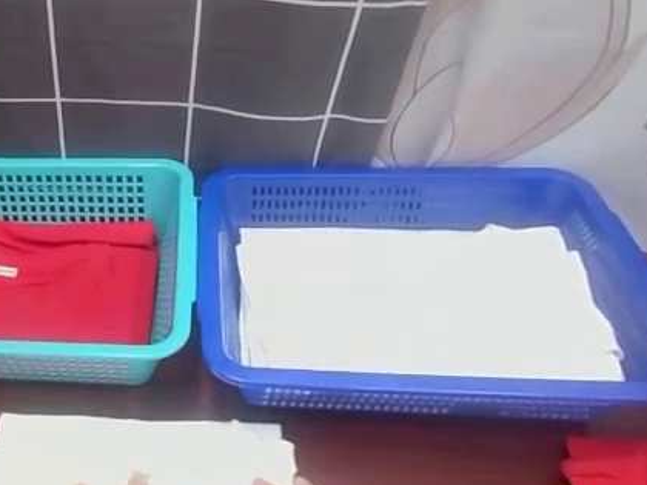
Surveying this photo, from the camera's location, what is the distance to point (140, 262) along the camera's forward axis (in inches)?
27.97

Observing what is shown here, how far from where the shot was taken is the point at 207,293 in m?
0.600

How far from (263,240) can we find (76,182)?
0.199m

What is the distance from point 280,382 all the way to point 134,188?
0.273 metres

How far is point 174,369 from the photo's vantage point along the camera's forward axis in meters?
0.641

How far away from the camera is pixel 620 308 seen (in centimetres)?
67.4

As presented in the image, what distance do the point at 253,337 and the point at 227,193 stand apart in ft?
0.525

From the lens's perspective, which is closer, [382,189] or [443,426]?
[443,426]

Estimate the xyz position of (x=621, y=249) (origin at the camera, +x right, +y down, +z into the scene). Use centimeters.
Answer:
(23.3, 0.4, 70.1)

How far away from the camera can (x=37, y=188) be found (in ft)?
2.323

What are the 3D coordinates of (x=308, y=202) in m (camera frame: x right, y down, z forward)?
(-0.014, -0.044, 0.743)

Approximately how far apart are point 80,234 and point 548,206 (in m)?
0.440

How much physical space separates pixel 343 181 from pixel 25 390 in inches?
14.64

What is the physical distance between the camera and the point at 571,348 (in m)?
0.647

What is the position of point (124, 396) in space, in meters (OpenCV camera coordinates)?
(-0.166, 0.150, 0.617)

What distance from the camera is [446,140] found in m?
0.723

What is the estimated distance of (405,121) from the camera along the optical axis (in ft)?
2.353

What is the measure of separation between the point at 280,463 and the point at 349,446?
65mm

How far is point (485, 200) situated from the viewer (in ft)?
2.475
